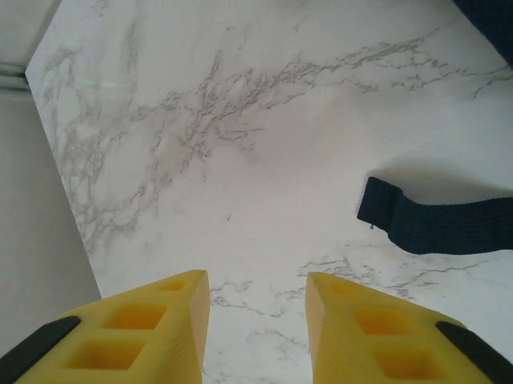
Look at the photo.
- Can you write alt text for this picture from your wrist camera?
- Yellow gripper fingers over a white marble-patterned surface with a dark navy strap on the right.
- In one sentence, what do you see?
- I see a dark fabric strap lying on a pale marble-patterned surface, with two yellow gripper fingers in the foreground and another piece of dark fabric in the top right corner.
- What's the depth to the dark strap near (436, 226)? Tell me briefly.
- Roughly 144 millimeters.
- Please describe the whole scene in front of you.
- I'm looking at a white surface with grey marble-like veining, and its edge is visible on the left. A dark navy woven strap with a cut-looking end comes in from the right, and part of another dark fabric item shows in the top right corner. Two yellow gripper fingers with black parts reach in from the bottom of the view.
